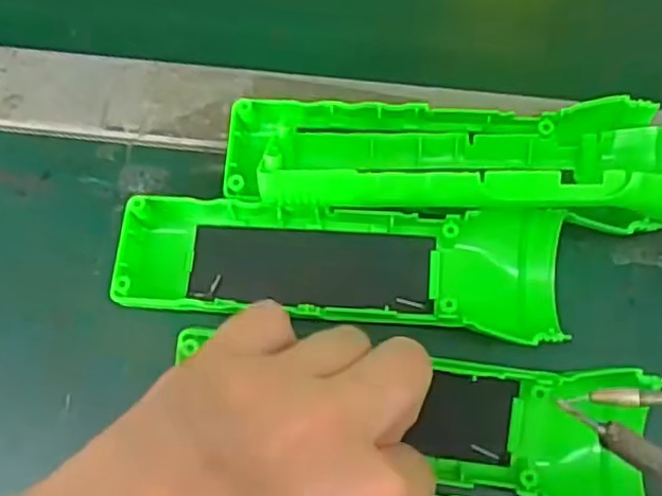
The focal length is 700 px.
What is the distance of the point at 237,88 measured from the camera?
302 millimetres

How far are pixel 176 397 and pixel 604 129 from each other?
0.19 meters

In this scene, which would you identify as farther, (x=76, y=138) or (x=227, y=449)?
(x=76, y=138)

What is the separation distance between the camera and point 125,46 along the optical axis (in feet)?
2.00

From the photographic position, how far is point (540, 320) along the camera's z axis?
0.26 metres

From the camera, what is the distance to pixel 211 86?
0.995 ft

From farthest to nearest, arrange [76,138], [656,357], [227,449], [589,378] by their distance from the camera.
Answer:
[76,138]
[656,357]
[589,378]
[227,449]

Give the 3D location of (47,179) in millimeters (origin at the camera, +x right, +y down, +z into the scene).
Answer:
(-116, -28, 288)

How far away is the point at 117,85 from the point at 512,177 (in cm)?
17.2

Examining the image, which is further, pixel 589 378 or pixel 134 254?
pixel 134 254

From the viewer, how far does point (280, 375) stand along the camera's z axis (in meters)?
0.19

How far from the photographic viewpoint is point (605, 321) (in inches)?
10.46

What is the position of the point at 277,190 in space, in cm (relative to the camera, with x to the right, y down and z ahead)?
(-1.9, -2.0, 24.8)

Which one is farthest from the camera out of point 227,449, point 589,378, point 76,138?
point 76,138

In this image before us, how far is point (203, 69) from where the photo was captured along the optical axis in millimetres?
308

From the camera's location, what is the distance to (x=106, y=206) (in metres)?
0.28

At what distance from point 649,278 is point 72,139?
0.24 metres

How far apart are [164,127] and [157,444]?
16.2 cm

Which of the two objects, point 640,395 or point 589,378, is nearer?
point 640,395

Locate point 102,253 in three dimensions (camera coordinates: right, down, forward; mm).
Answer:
(-88, 2, 273)

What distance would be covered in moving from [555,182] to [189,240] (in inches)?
5.37

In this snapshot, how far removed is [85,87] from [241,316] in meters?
0.15

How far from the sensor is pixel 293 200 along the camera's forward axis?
0.25m
